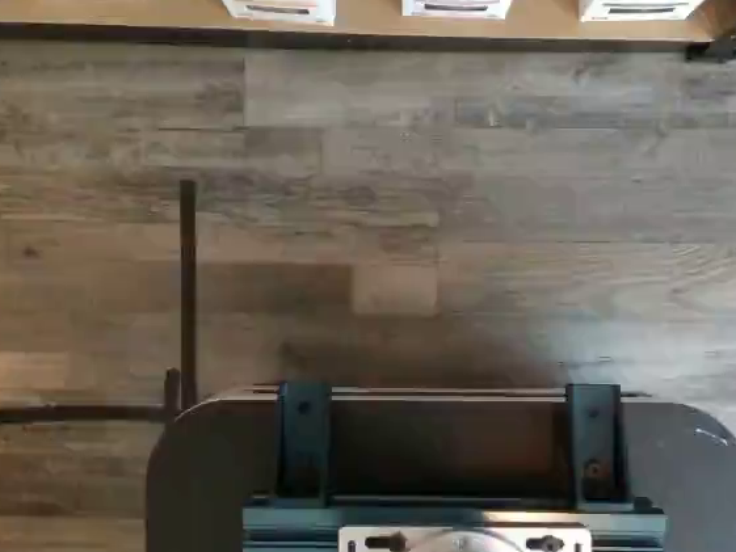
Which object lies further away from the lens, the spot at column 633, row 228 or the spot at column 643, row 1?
spot at column 633, row 228

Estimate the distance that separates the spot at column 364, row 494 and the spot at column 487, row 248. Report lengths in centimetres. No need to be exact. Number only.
42

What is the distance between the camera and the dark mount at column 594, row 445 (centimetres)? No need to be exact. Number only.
63

